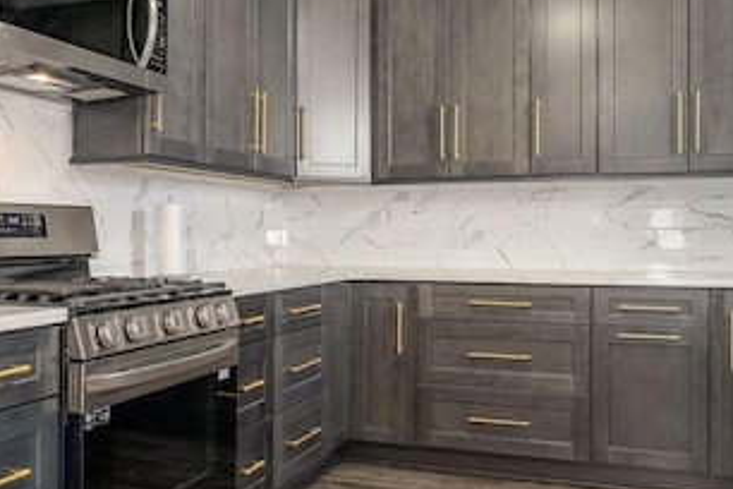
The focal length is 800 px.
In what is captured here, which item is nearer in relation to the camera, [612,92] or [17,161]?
[17,161]

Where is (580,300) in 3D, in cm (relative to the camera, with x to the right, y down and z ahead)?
(93, 24, 349)

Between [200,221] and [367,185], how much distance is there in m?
0.96

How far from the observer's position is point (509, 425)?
360cm

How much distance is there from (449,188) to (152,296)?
7.48 ft

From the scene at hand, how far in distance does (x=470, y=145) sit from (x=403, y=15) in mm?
748

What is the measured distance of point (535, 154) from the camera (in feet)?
12.4

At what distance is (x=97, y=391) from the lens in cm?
195

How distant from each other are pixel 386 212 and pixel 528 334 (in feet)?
3.84

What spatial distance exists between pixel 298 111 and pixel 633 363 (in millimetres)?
1897

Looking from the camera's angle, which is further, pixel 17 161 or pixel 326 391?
pixel 326 391

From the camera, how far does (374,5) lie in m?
4.04

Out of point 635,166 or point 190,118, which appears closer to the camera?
point 190,118

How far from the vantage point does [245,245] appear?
412 centimetres

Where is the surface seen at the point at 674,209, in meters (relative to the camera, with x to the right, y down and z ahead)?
(1.49, -0.17, 3.90)

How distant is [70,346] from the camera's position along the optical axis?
191cm

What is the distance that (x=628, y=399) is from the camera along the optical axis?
3.45 meters

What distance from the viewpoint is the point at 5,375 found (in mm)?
1756

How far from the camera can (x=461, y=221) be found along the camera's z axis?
424 cm

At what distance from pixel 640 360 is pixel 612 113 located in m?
1.12

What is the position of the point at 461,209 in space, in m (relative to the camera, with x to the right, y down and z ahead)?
(0.50, -0.19, 4.24)
